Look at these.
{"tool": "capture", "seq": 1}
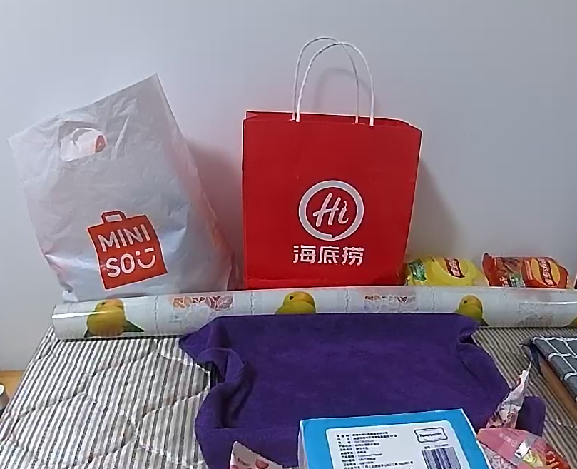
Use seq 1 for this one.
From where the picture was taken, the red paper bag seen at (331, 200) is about 57 cm away.
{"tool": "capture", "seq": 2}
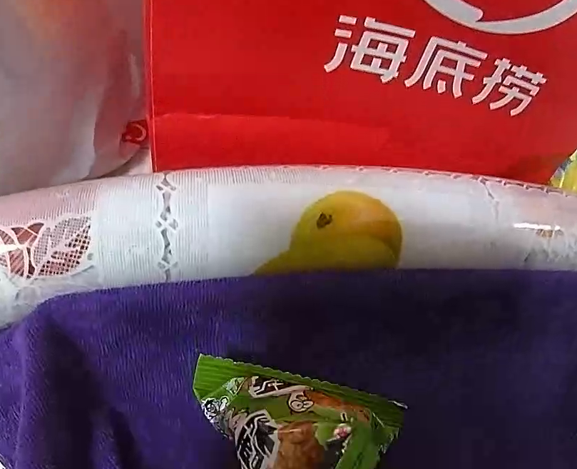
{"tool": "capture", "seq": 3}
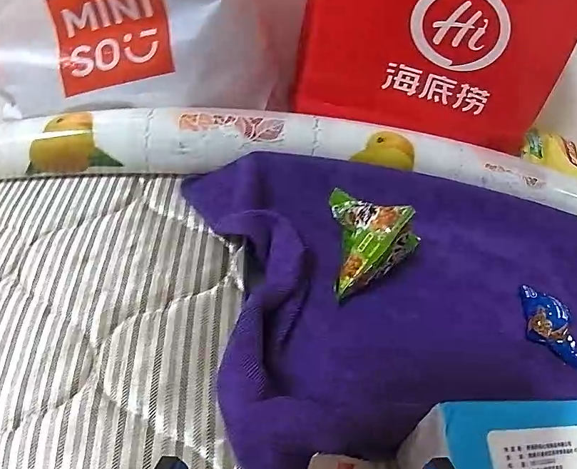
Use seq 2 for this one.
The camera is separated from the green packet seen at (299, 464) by 9 cm.
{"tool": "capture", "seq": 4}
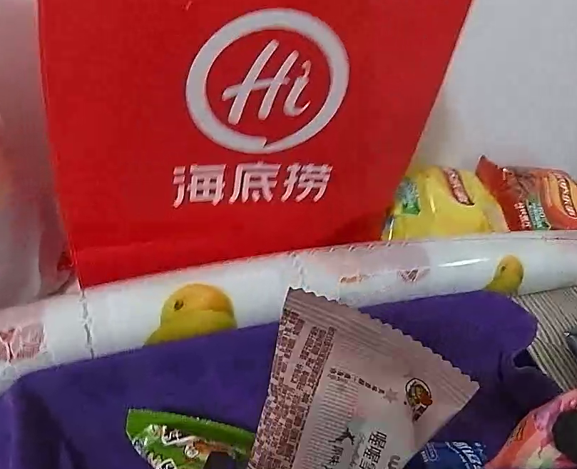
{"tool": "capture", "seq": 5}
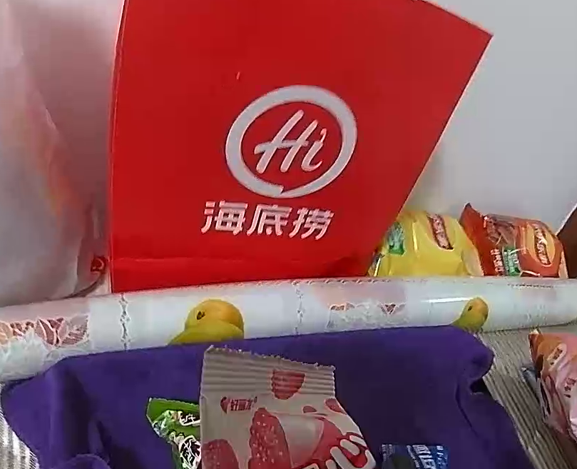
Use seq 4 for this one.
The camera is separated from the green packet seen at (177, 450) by 18 cm.
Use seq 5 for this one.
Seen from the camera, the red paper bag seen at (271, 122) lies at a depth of 27 cm.
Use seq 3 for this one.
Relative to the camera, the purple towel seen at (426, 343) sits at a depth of 26 cm.
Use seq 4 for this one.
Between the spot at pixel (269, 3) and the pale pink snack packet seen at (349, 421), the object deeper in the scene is the spot at pixel (269, 3).
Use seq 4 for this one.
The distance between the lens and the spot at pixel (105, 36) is 18 cm.
